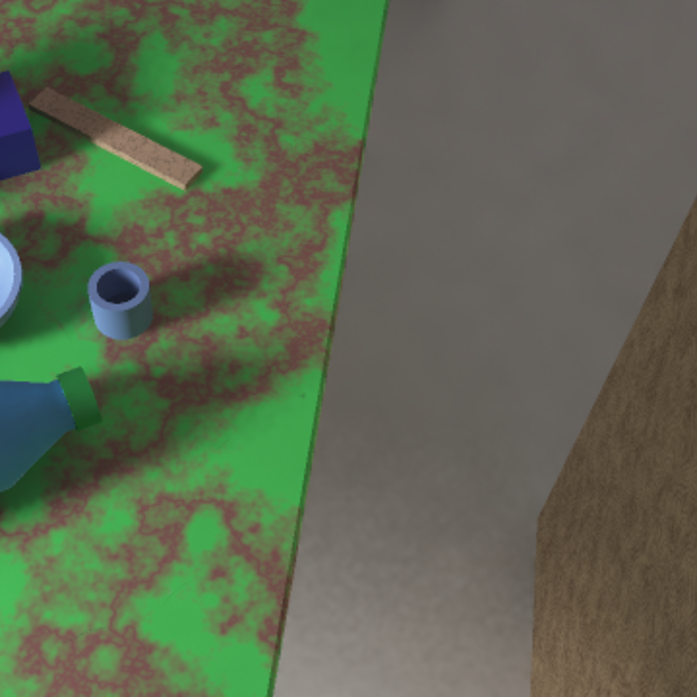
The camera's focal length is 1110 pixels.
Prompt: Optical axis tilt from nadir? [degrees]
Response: 34°.

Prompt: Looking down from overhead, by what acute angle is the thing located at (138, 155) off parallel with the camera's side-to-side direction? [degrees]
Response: 31°.

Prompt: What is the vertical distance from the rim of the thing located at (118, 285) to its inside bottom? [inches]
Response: 1 in.

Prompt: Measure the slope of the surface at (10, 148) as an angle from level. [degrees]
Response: 90°.

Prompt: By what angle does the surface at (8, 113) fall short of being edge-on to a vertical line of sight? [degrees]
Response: 90°.

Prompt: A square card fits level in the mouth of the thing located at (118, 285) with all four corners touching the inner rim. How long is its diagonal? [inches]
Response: 1 in.

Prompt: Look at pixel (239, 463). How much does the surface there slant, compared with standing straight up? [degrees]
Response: 90°.

